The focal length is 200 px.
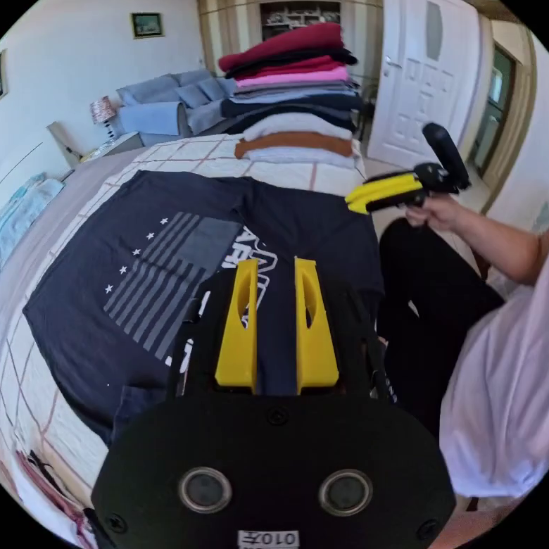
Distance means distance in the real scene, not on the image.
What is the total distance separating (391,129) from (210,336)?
2255mm

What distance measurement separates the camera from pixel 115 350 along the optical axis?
9.62 inches

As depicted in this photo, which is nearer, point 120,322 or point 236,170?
point 120,322

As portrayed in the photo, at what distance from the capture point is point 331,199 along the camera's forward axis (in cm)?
40.2

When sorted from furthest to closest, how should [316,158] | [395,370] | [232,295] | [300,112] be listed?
[316,158] → [300,112] → [395,370] → [232,295]

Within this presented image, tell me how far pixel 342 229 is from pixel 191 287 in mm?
295

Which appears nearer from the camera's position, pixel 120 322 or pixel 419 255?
pixel 120 322

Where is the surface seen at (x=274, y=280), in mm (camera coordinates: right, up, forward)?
(1, -9, 303)

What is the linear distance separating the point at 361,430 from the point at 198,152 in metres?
0.837

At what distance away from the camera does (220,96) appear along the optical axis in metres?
2.052

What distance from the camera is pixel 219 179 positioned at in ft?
1.532

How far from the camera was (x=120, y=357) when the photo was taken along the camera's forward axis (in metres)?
0.239

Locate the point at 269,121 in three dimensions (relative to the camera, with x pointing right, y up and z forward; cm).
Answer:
(-1.0, 39.6, 42.1)

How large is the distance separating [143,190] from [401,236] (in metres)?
0.754

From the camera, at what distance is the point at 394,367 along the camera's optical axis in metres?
0.317

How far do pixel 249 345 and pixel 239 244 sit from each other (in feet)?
0.950

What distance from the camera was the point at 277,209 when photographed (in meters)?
0.392

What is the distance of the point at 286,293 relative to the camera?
0.291 m

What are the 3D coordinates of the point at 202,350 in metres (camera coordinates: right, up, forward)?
(-0.028, -0.029, 0.070)

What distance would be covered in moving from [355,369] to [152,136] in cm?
226.8

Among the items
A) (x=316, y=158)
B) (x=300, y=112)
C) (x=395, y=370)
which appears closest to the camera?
(x=395, y=370)

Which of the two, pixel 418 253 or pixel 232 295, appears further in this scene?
pixel 418 253

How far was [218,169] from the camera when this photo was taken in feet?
1.738
